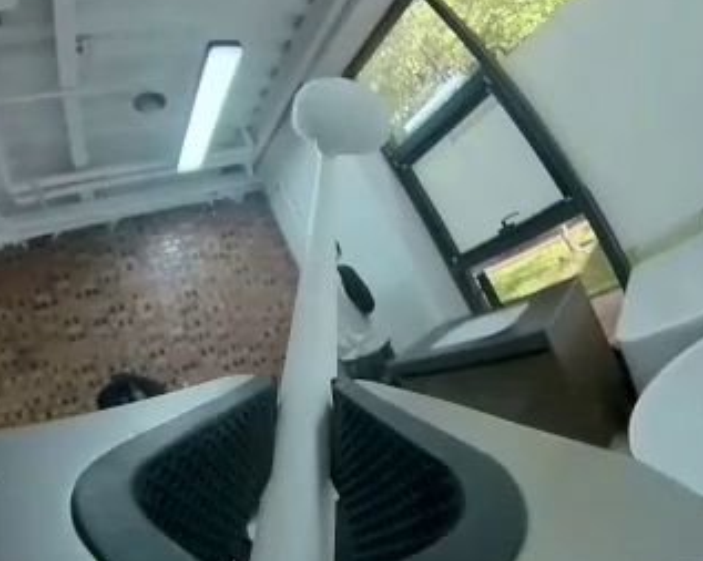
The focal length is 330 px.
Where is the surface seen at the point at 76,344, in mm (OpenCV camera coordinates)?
(-3295, 985, 3476)

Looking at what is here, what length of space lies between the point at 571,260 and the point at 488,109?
5.272ft

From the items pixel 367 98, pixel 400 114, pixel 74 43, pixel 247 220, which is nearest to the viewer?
pixel 367 98

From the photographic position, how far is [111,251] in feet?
13.096

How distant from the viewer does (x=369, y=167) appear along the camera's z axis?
3.761 metres

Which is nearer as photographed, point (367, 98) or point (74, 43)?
point (367, 98)

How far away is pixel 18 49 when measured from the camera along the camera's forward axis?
165.5 cm

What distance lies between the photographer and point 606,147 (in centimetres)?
242.0

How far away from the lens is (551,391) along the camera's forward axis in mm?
1845

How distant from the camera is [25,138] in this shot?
97.42 inches

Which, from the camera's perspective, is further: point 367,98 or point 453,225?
point 453,225

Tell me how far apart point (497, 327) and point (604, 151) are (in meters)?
1.763

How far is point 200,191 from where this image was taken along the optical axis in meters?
4.804

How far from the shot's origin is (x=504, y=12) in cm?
244.5

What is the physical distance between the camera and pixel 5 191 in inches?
113.13

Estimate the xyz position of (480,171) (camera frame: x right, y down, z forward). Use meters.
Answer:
(1.334, -1.046, 3.286)

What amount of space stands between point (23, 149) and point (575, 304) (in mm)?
5322

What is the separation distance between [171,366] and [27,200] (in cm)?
277.5

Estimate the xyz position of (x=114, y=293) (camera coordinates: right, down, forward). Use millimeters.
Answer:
(-3067, 318, 3888)

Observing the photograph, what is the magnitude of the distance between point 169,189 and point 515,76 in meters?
4.739

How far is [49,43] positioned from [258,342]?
440.7 centimetres

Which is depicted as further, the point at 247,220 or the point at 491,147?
the point at 247,220

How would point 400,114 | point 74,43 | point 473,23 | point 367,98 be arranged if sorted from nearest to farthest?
point 367,98 → point 74,43 → point 473,23 → point 400,114
